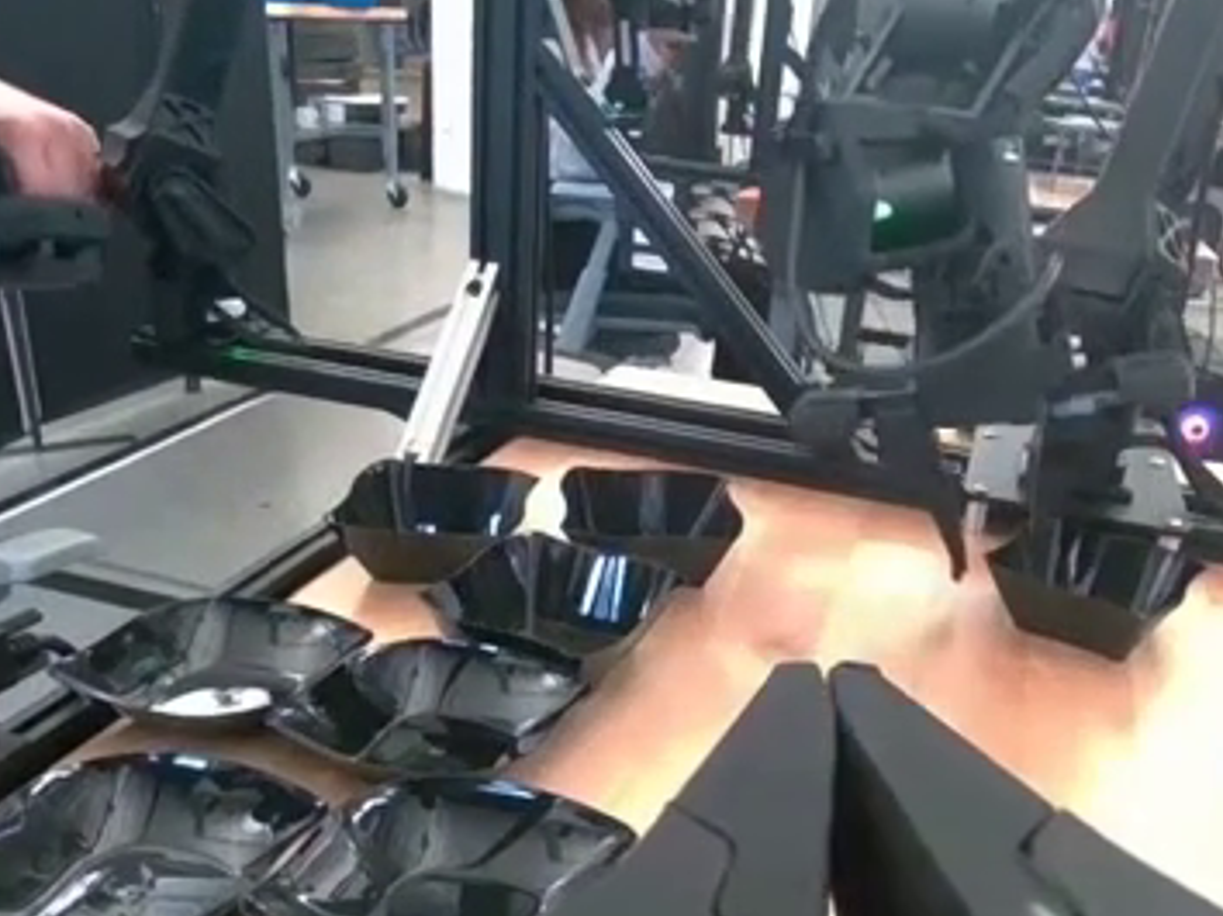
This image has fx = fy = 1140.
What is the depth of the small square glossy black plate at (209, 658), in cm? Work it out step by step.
Physical size ~ 8.8 cm
Edge pixels: (57, 665), (336, 665)
Apparent size = 336 - 57 = 279 px
Distance from the camera = focal length * physical size / apparent size = 1140 * 8.8 / 279 = 36.0 cm
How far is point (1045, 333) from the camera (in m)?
0.484
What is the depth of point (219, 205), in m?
0.691
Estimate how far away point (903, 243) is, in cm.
46.4
